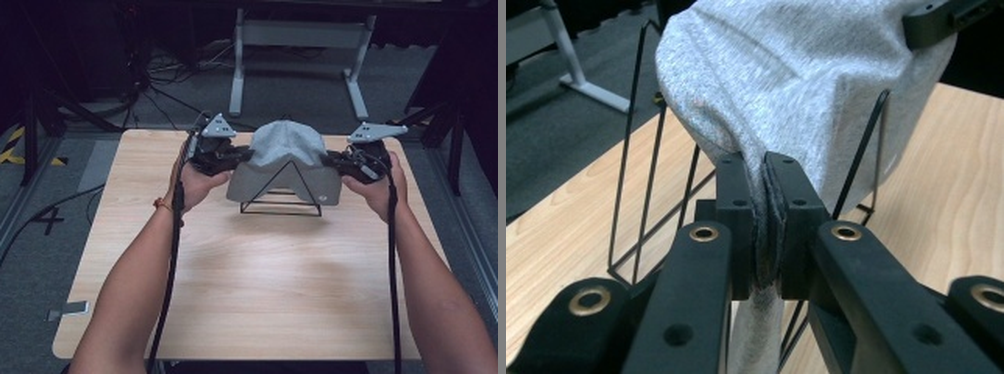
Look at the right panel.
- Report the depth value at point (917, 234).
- 31.9 centimeters
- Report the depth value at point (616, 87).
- 164.1 centimeters
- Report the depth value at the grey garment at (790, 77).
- 16.1 centimeters
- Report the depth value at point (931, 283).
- 28.7 centimeters
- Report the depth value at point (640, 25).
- 214.5 centimeters
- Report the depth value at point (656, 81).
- 167.3 centimeters
